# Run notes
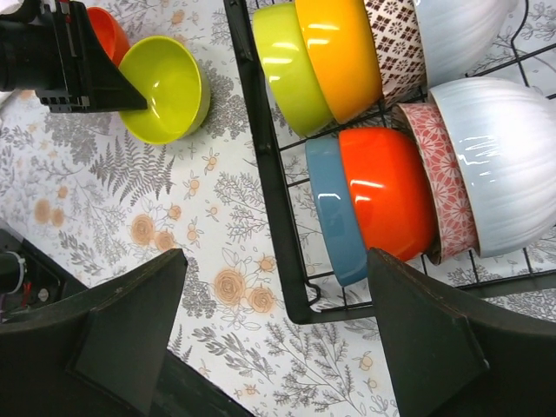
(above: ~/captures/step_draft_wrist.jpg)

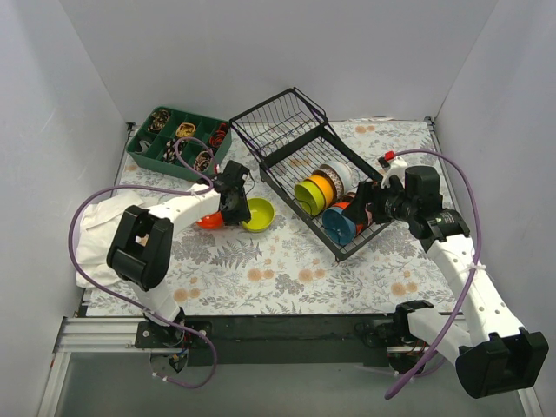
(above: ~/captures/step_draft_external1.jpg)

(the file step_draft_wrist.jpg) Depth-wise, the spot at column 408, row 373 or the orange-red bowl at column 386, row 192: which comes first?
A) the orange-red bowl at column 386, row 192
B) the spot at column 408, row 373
B
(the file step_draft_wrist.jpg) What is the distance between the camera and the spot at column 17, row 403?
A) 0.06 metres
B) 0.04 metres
A
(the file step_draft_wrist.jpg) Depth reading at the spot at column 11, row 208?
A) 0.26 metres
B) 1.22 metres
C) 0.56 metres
C
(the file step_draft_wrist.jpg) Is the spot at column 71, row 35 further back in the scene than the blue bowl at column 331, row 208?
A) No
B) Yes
B
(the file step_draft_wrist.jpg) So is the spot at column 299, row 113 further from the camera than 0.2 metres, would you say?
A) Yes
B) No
A
